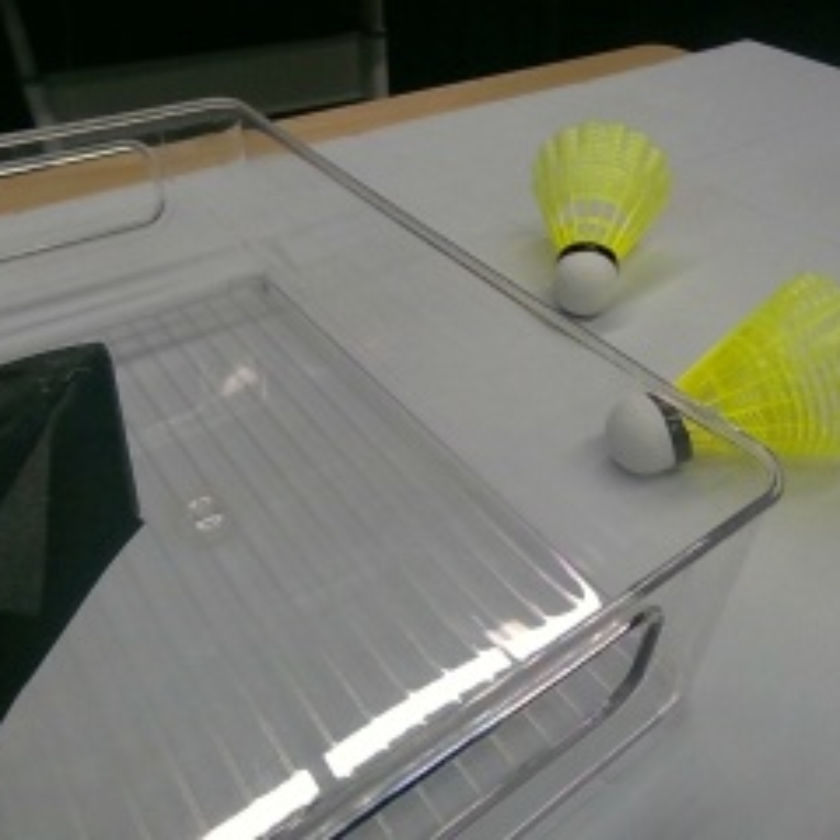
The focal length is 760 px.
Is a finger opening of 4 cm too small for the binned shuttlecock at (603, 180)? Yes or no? Yes.
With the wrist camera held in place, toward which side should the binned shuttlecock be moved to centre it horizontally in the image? Left.
